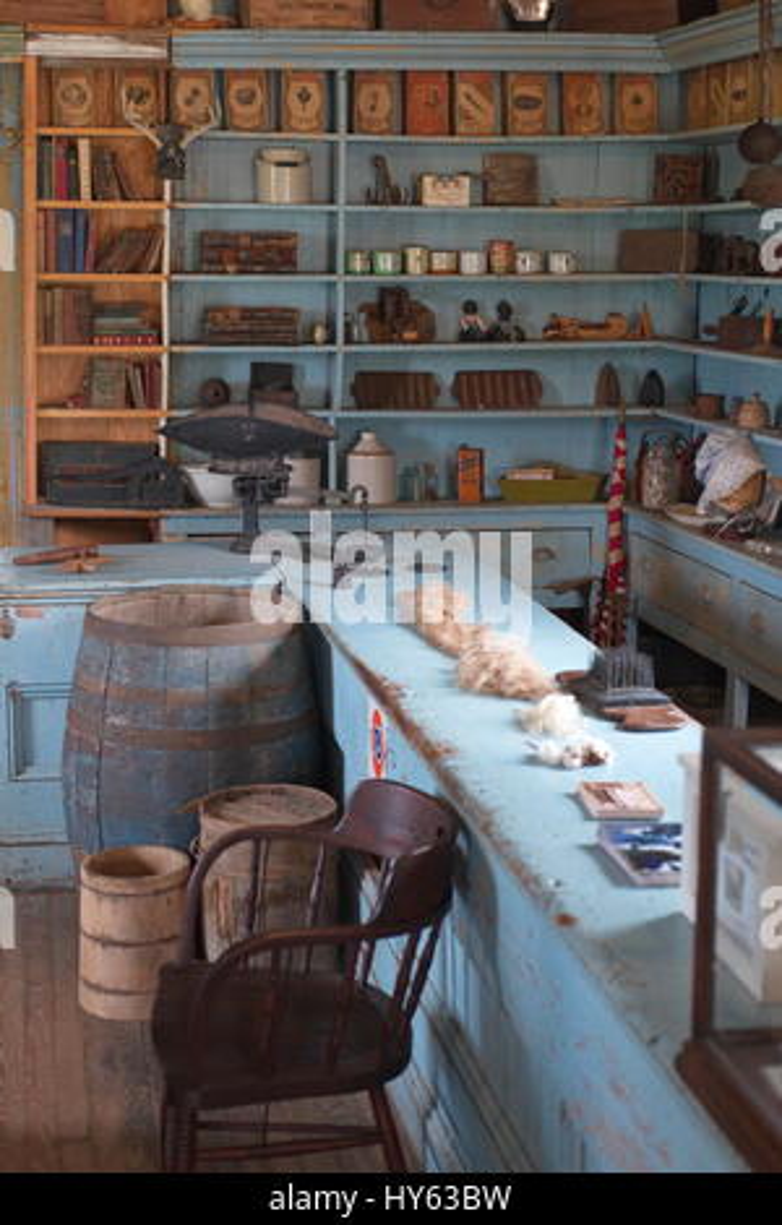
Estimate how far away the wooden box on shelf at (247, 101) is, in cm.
751.6
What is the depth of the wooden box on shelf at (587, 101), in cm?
768.8
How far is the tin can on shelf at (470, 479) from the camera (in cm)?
785.2
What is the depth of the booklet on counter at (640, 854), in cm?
291.6
